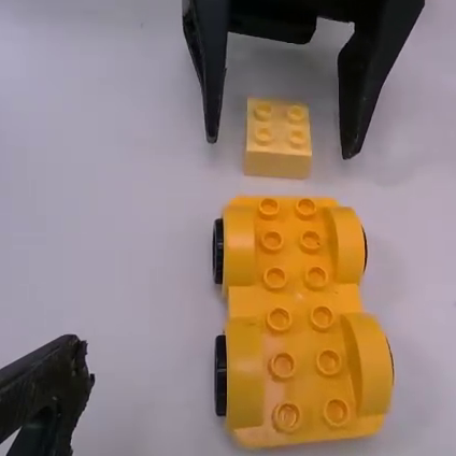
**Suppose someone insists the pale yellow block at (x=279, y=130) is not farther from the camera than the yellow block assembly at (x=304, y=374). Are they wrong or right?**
wrong

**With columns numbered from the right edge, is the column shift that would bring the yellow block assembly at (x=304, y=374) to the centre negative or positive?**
positive

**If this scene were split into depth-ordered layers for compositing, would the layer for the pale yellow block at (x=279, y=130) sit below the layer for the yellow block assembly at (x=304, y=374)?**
yes

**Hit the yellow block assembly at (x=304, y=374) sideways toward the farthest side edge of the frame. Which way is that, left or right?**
left

